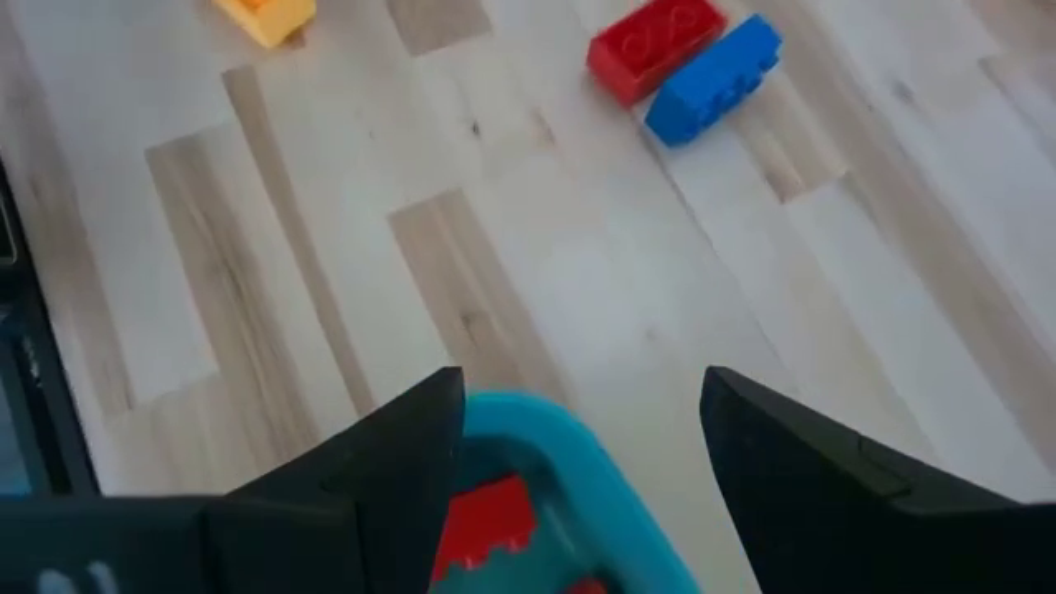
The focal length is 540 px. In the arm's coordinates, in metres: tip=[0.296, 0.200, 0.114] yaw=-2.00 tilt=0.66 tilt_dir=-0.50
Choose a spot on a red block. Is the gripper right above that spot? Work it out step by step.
Red block: at (487, 520)
Spot straight below the gripper: (564, 410)
Offset right in the picture ≈ -0.022 m
Offset up in the picture ≈ -0.033 m
Picture right, in the arm's axes = (cos(yaw), sin(yaw)) = (cos(-2.00), sin(-2.00)) = (-0.416, -0.909)
Picture up, in the arm's axes = (-sin(yaw), cos(yaw)) = (0.909, -0.416)
Move = offset right × picture right + offset up × picture up = -0.022 × (-0.416, -0.909) + (-0.033) × (0.909, -0.416) = (-0.021, 0.034) m
Goal = tip + move = (0.296, 0.200) + (-0.021, 0.034) = (0.275, 0.234) m
Length of the move = √((-0.021)² + 0.034²) = 0.040 m
Lined up (within 0.02 m)? 0.040 ≥ 0.02, so no
